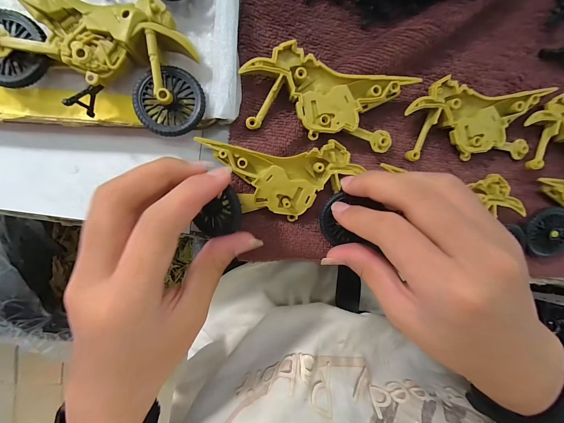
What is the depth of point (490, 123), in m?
0.170
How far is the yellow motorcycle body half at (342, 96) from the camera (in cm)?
16.2
